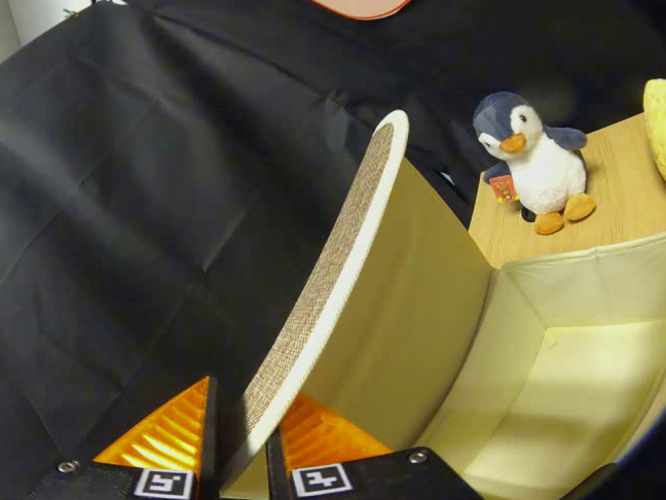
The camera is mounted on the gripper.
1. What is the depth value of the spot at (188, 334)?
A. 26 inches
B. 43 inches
A
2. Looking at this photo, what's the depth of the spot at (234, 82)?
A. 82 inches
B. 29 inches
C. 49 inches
B
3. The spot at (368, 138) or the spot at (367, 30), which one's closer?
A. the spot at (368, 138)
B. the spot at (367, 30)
B
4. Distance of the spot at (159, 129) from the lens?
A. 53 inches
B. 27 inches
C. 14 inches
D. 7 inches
B
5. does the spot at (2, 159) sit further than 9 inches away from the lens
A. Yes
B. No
A
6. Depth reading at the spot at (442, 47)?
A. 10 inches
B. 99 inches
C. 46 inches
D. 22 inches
D
